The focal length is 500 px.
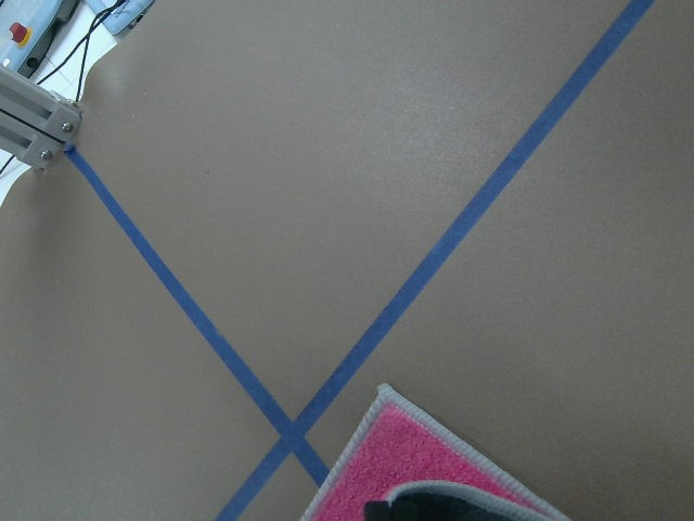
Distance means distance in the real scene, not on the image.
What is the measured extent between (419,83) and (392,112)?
23 millimetres

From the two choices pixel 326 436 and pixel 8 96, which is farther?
pixel 8 96

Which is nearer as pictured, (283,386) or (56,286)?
(283,386)

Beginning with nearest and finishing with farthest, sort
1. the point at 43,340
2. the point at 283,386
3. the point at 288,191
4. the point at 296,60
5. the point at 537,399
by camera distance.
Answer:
the point at 537,399 < the point at 283,386 < the point at 288,191 < the point at 296,60 < the point at 43,340

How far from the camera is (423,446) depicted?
230mm

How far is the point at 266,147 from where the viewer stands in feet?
1.135

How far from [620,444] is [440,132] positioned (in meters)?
0.177

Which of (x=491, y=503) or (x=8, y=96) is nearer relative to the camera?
(x=491, y=503)

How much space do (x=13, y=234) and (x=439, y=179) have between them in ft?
1.359

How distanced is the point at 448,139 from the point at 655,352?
0.146 meters

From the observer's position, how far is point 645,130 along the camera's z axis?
23.0 centimetres

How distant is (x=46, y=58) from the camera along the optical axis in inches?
30.38

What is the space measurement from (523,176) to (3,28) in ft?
3.027

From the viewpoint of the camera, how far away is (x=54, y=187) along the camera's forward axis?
459 mm

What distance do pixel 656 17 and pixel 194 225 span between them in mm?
298

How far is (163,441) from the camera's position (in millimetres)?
309

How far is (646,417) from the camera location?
0.644 feet

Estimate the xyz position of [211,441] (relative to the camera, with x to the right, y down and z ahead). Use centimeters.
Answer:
(-7.9, 10.6, 29.1)

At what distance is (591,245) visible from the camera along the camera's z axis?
22.6 cm

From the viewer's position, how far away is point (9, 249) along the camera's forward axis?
18.30 inches

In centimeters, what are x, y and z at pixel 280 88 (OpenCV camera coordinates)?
(-4.8, -12.2, 35.7)

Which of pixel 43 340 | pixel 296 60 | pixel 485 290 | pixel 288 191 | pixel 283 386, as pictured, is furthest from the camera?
pixel 43 340

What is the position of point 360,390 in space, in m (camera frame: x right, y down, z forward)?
(0.007, 0.068, 0.257)
